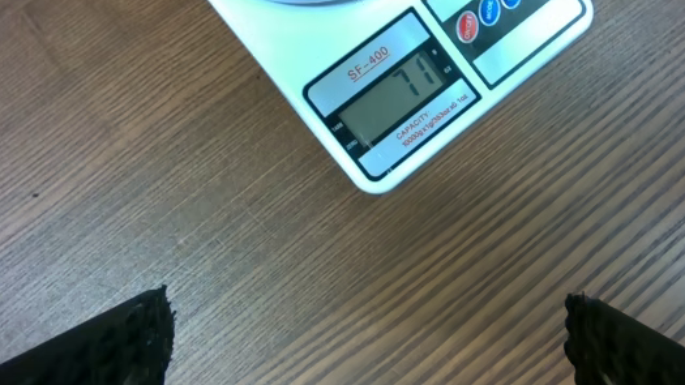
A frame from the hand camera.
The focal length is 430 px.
What advance is still needed to bring the fingertips level with the white scale at pixel 392,61? A rough figure will do.
Answer:
Around 13 cm.
what's the in-plane offset to the display at pixel 411,81 from the tool tip's line
A rough figure will do.
Answer:
2 cm right / 2 cm up.
The display at pixel 411,81: how far in front of the fingers, along the direction the hand points? A rough figure will do.
Answer:
Around 13 cm.
